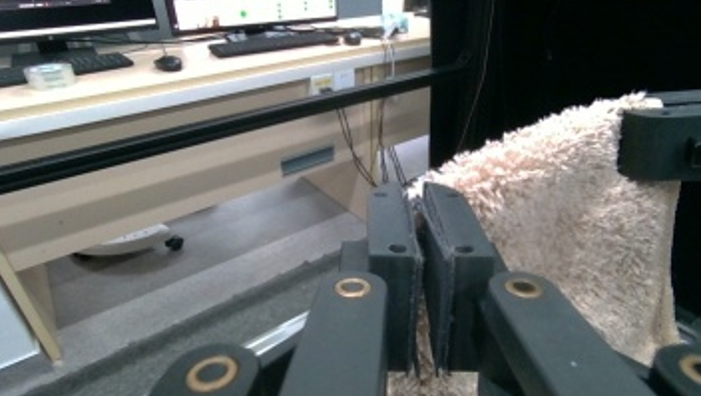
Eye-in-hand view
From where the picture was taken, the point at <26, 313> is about 4 feet away.
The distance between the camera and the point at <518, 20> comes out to 4 feet.
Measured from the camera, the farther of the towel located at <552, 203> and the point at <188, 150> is the point at <188, 150>.
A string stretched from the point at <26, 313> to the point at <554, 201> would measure 5 feet.
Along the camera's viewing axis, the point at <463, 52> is 4 feet out.
